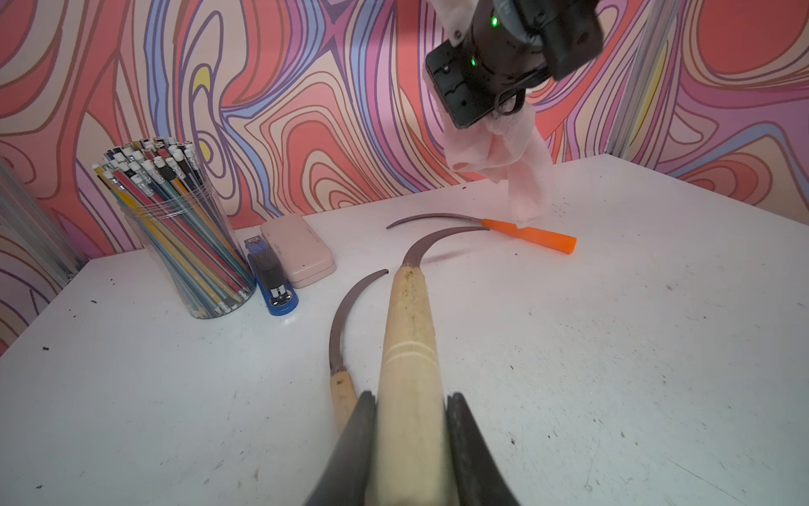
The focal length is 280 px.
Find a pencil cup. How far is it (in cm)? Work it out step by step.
Pixel: (183, 229)
Opposite edges: (168, 199), (222, 315)
Span in pixels = √((222 − 168)² + (315 − 199)²) = 128 px
Physical span ≈ 14.5 cm
Distance from the camera = focal length × physical span / span in pixels = 280 × 14.5 / 128 = 31.7 cm
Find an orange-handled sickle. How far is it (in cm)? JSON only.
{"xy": [557, 241], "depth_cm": 41.8}
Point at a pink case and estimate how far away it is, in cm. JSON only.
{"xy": [301, 251], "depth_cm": 40.7}
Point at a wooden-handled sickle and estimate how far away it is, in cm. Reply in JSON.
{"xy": [411, 462], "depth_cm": 6.7}
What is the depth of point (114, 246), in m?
0.513
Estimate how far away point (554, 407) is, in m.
0.254
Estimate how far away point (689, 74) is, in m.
0.586
